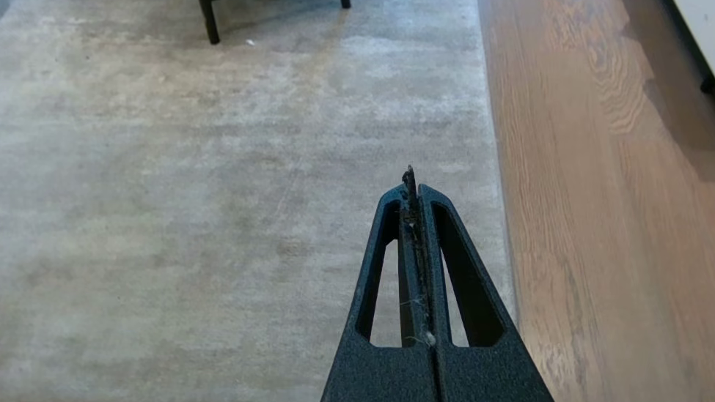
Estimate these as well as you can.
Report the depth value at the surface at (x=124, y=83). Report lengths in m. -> about 1.290 meters
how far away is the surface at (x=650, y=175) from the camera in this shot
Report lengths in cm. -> about 101.2 centimeters
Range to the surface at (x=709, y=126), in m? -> about 1.089 meters
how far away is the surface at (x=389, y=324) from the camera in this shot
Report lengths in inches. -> about 32.0 inches
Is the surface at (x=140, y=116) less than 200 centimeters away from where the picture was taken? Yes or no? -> yes
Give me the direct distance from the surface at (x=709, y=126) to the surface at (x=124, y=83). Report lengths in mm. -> about 1464 millimeters
